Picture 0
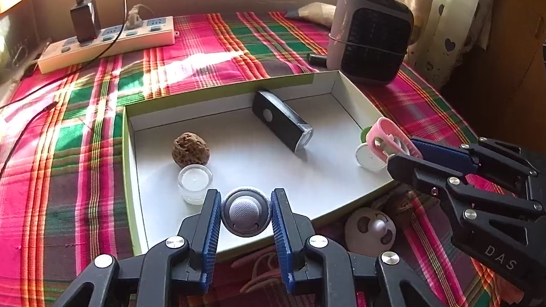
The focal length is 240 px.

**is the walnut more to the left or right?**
left

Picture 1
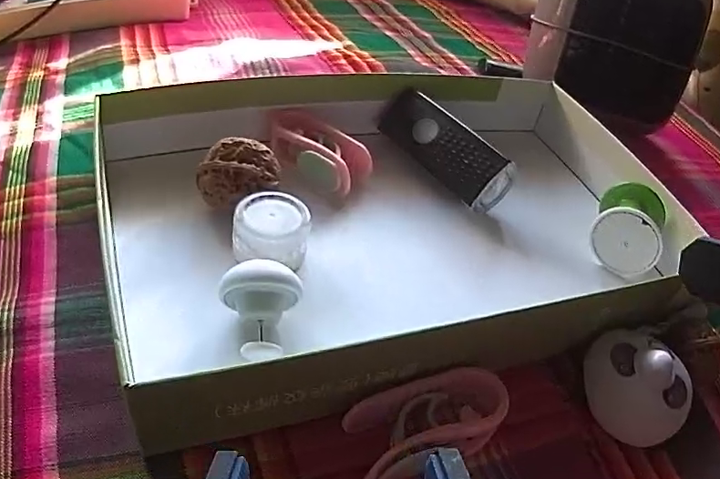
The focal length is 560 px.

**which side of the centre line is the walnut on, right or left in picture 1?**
left

